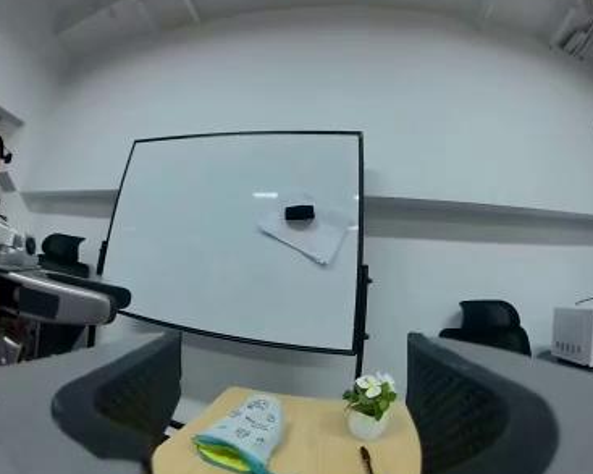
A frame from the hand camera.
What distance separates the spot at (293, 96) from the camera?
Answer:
4.0 feet.
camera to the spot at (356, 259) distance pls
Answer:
2.9 feet.
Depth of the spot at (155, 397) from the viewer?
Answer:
0.2 feet.
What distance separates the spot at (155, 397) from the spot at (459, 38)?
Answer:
7.3 feet.
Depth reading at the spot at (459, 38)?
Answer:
4.0 feet.
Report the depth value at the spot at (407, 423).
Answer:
1.6 feet.
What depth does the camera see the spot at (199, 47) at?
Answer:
4.7 feet.
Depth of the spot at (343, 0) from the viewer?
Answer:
4.4 feet.
